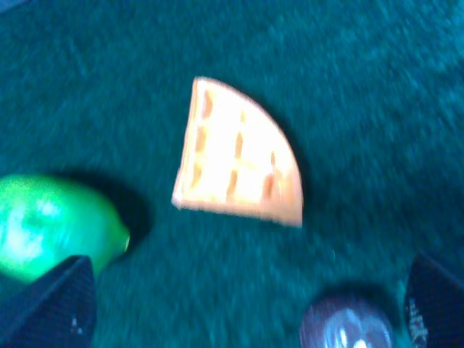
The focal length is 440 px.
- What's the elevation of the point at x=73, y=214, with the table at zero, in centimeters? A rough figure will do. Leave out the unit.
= 5
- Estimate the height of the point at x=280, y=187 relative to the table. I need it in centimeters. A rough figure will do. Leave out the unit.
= 2
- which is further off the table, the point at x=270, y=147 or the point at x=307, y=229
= point at x=270, y=147
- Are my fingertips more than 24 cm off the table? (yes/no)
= No
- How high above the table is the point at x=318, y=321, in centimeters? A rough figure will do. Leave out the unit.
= 4
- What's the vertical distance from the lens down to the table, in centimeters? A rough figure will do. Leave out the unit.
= 30
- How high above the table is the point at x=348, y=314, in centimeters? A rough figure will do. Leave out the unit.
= 4
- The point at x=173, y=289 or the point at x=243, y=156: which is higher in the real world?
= point at x=243, y=156
